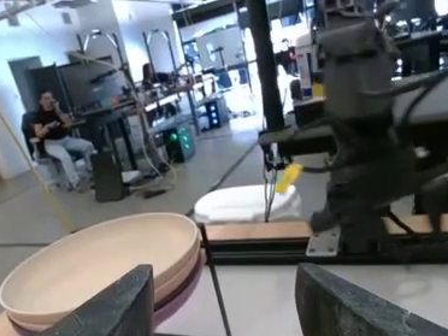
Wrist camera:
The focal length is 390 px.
- Robot, how far are your fingertips from the beige plate @ x=74, y=269?
- 33.6cm
